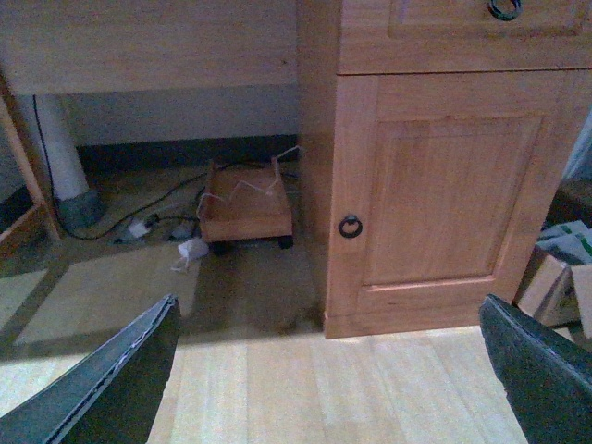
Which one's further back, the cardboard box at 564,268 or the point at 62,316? the point at 62,316
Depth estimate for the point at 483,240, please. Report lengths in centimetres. 67.8 cm
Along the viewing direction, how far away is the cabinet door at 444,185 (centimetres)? 61.4 cm
